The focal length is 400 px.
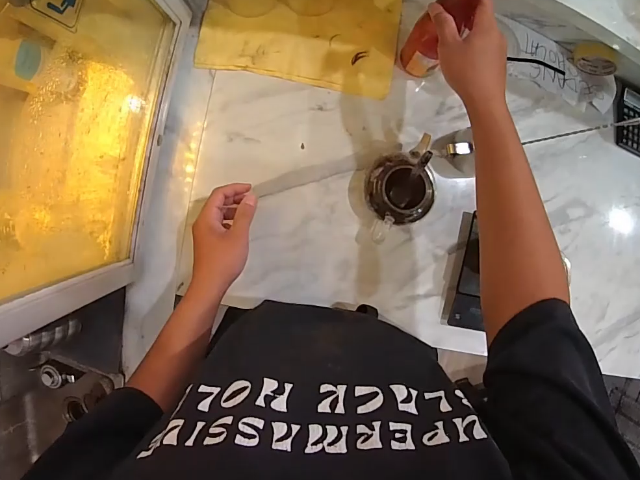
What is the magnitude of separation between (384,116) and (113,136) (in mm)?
385

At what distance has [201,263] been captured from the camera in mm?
469

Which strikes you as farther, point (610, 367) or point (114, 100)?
point (610, 367)

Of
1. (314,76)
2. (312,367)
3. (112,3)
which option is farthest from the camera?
(314,76)

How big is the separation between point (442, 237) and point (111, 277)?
19.25 inches

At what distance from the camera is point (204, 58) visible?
56.7 cm

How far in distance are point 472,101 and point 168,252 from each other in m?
0.482

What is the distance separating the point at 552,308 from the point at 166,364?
0.403 meters

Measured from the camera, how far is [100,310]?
58.5 cm

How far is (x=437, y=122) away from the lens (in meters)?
0.595

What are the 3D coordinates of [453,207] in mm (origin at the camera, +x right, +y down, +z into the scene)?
(210, -52, 604)

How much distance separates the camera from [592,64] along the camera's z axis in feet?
1.843

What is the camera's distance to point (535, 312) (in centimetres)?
32.2

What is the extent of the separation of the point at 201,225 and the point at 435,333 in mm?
398

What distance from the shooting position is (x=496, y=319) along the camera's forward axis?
355 mm

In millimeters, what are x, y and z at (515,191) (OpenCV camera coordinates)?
(184, -48, 344)

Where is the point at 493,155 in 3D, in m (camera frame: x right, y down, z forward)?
(0.169, -0.083, 0.355)

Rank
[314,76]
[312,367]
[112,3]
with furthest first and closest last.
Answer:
[314,76], [112,3], [312,367]

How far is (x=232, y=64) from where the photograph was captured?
1.865 ft

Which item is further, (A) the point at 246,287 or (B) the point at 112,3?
(A) the point at 246,287

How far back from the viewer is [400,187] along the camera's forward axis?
0.581 m

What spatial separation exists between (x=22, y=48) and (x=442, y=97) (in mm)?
605

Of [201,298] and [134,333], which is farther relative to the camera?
[134,333]
